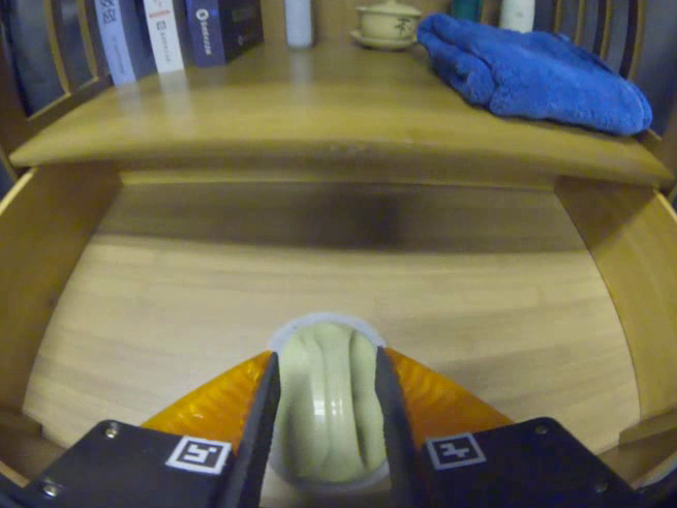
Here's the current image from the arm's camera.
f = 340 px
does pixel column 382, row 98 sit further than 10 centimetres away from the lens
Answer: yes
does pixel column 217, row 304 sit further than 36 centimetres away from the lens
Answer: no
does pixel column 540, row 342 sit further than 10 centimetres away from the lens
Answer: yes
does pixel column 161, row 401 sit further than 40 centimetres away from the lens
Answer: no
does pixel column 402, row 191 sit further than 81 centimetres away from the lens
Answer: no
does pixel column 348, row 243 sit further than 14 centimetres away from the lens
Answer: yes
